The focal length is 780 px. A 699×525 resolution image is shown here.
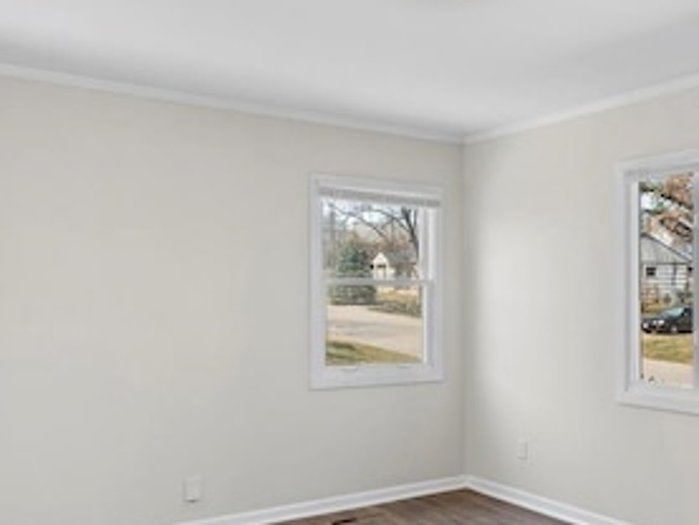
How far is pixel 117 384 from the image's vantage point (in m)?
4.64

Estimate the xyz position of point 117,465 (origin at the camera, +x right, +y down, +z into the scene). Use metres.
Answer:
(-1.26, 1.15, 4.62)

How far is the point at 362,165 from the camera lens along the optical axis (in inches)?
213

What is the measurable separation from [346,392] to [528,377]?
48.5 inches

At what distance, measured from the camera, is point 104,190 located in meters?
4.66

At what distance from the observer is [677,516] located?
12.9 feet

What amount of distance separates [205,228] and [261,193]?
0.42 m

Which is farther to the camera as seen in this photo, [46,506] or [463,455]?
[463,455]

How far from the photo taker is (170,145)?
484 centimetres

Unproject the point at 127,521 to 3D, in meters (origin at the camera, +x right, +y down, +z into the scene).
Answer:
(-1.21, 1.46, 4.61)

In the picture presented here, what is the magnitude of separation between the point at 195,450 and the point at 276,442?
503 mm

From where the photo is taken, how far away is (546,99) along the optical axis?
4.57 meters

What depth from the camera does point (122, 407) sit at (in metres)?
4.64

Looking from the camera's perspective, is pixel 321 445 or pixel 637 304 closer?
pixel 637 304

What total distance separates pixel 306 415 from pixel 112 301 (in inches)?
54.3

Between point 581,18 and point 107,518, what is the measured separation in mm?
3627

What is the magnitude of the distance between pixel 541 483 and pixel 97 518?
2.64m

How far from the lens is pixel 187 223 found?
4857 millimetres

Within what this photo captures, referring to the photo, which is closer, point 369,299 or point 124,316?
point 124,316

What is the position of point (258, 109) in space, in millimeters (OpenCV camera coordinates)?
(-523, -937, 5068)

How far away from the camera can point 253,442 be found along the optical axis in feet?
16.3
